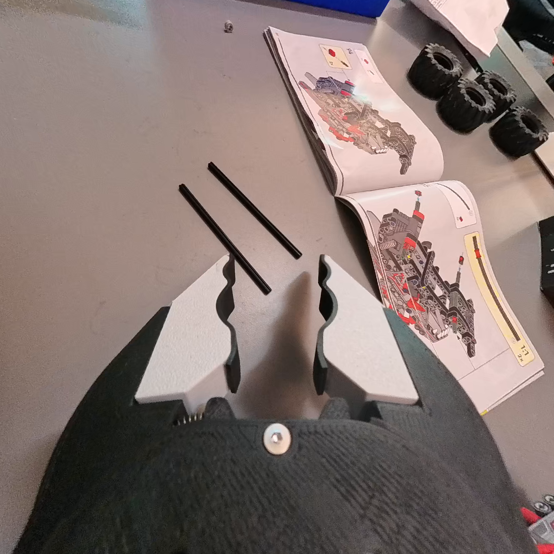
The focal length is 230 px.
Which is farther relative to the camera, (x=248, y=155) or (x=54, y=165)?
(x=248, y=155)

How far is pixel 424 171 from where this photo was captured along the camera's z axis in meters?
0.220

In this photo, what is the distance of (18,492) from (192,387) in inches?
4.41

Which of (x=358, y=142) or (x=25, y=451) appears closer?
(x=25, y=451)

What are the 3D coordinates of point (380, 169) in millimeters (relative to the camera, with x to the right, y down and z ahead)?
(90, -94, 202)

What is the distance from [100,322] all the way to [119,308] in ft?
0.037

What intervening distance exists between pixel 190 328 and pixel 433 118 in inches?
13.81

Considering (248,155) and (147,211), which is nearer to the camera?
(147,211)

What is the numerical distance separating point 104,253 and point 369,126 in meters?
0.240

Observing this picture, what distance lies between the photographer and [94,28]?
18.4cm

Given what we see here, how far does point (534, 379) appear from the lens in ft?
0.623

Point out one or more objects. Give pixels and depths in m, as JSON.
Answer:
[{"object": "open instruction booklet", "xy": [389, 168], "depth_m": 0.206}, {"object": "black box", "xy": [547, 258], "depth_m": 0.235}]

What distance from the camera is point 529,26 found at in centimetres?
133.4

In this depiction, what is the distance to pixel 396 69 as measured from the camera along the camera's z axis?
284 millimetres

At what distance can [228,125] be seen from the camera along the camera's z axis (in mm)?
190

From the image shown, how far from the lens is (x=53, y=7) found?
18.0 centimetres

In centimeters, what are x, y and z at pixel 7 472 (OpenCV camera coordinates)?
(-11.6, 8.4, 10.0)

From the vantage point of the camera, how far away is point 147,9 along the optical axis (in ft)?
0.674
